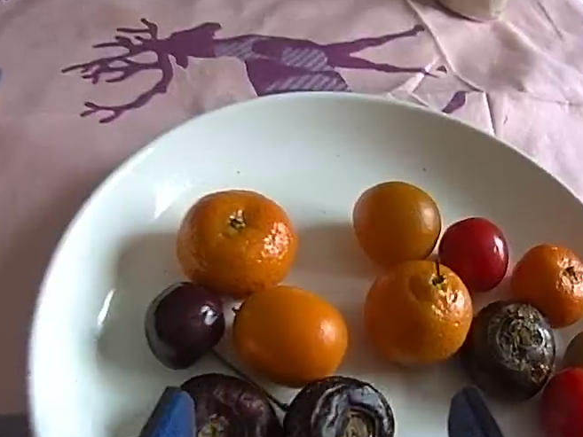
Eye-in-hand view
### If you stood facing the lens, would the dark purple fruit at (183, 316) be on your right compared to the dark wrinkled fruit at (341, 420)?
yes

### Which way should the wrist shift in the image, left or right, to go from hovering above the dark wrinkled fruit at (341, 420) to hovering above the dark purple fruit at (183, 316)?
left

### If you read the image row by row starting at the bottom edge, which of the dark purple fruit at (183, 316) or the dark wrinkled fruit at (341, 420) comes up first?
the dark wrinkled fruit

